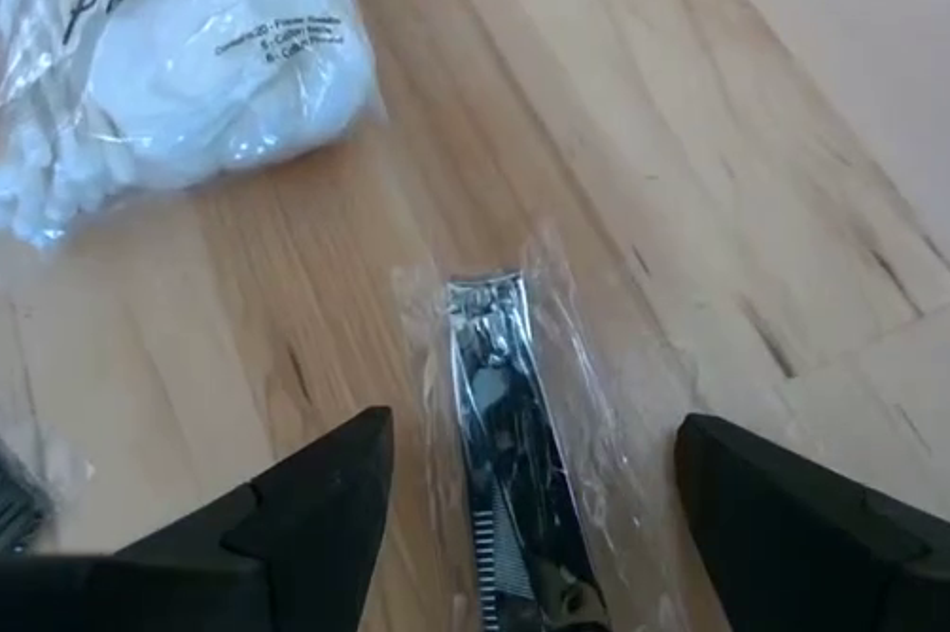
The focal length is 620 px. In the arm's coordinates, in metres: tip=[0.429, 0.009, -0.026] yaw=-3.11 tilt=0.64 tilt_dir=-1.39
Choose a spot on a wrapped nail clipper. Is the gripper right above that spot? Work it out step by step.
Wrapped nail clipper: at (506, 439)
Spot straight below the gripper: (537, 432)
Gap right in the picture ≈ -0.005 m
Gap up in the picture ≈ -0.003 m
Picture right, in the arm's axes = (cos(yaw), sin(yaw)) = (cos(-3.11), sin(-3.11)) = (-1.000, -0.032)
Picture up, in the arm's axes = (-sin(yaw), cos(yaw)) = (0.032, -1.000)
Move = gap right × picture right + gap up × picture up = -0.005 × (-1.000, -0.032) + (-0.003) × (0.032, -1.000) = (0.005, 0.003) m
Goal = tip + move = (0.429, 0.009) + (0.005, 0.003) = (0.434, 0.012) m
Length of the move = √(0.005² + 0.003²) = 0.006 m
Lined up (within 0.02 m)? 0.006 < 0.02, so yes
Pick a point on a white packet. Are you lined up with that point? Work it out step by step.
White packet: at (175, 89)
Spot straight below the gripper: (537, 432)
Gap right in the picture ≈ -0.063 m
Gap up in the picture ≈ 0.059 m
Picture right, in the arm's axes = (cos(yaw), sin(yaw)) = (cos(-3.11), sin(-3.11)) = (-1.000, -0.032)
Picture up, in the arm's axes = (-sin(yaw), cos(yaw)) = (0.032, -1.000)
Move = gap right × picture right + gap up × picture up = -0.063 × (-1.000, -0.032) + 0.059 × (0.032, -1.000) = (0.065, -0.057) m
Goal = tip + move = (0.429, 0.009) + (0.065, -0.057) = (0.494, -0.048) m
Length of the move = √(0.065² + (-0.057)²) = 0.086 m
Lined up (within 0.02 m)? 0.086 ≥ 0.02, so no
